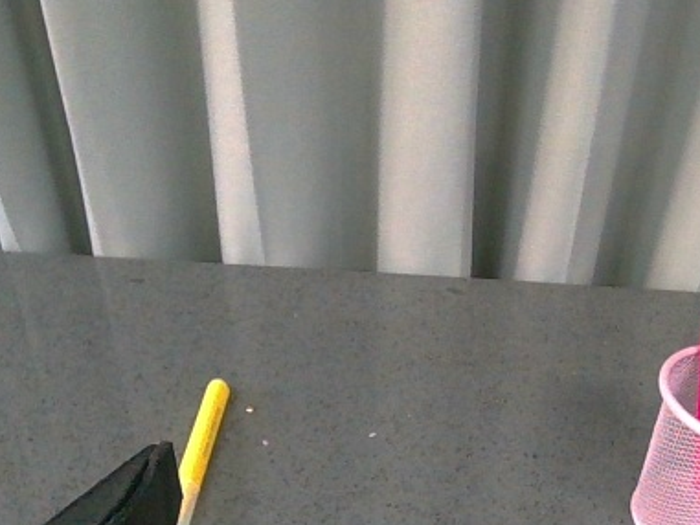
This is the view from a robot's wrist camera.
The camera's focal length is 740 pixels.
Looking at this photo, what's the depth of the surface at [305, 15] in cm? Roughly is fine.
59
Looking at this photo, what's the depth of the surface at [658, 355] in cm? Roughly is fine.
56
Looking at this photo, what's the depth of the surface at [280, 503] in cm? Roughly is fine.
42
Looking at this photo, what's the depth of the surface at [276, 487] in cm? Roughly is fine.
43
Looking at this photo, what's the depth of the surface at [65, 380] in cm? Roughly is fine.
53
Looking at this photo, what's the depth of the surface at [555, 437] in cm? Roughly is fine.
47
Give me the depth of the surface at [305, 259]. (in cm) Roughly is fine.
69
